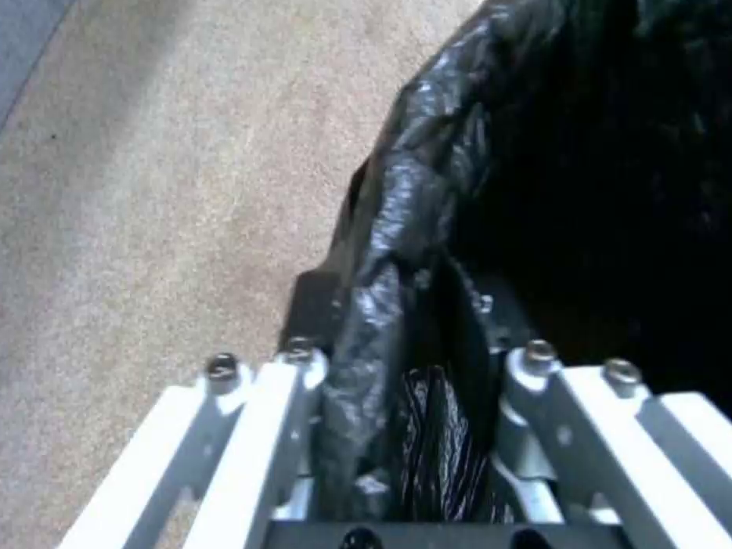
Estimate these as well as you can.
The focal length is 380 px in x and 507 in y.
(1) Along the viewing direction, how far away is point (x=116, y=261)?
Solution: It's roughly 384 mm from the lens.
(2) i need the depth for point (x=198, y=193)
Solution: Estimated at 417 mm.
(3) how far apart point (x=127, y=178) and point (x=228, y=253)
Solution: About 126 mm, straight-line.
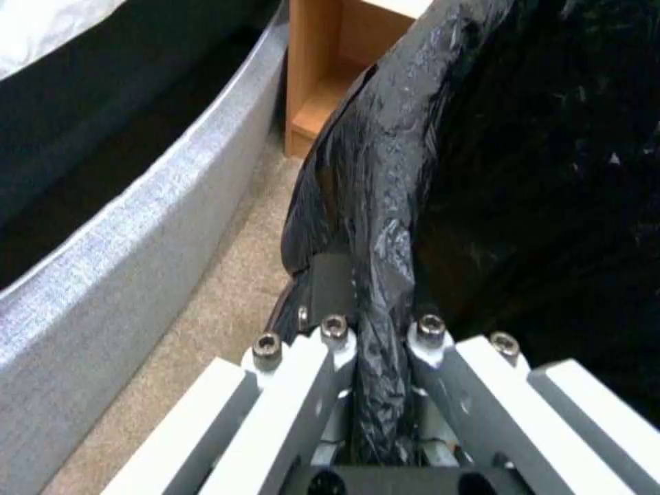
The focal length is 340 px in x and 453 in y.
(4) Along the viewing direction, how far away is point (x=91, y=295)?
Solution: It's roughly 323 mm from the lens.
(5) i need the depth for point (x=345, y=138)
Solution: Estimated at 137 mm.
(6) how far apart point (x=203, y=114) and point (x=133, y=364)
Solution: About 266 mm, straight-line.
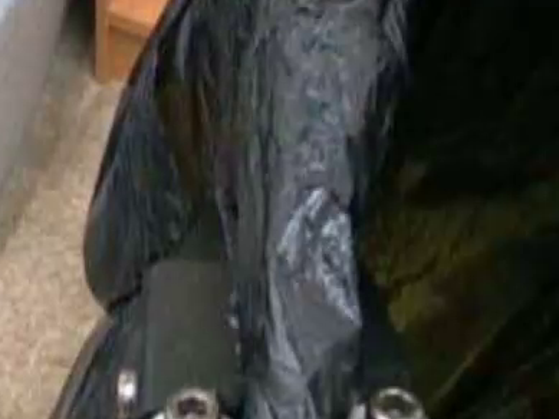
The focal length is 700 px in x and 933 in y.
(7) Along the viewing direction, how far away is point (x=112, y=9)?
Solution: It's roughly 712 mm from the lens.
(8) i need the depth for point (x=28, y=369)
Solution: Estimated at 521 mm.
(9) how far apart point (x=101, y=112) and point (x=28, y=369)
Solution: About 252 mm, straight-line.
